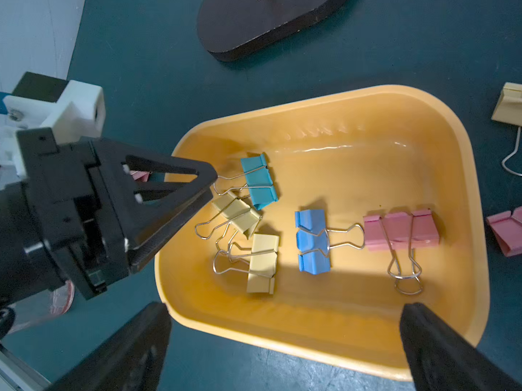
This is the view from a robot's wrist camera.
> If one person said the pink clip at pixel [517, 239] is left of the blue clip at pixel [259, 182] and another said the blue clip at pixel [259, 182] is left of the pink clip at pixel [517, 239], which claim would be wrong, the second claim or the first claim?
the first claim
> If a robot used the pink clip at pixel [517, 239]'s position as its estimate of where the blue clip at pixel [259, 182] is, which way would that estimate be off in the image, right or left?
right
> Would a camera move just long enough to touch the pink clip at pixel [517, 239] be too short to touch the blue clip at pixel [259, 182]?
yes
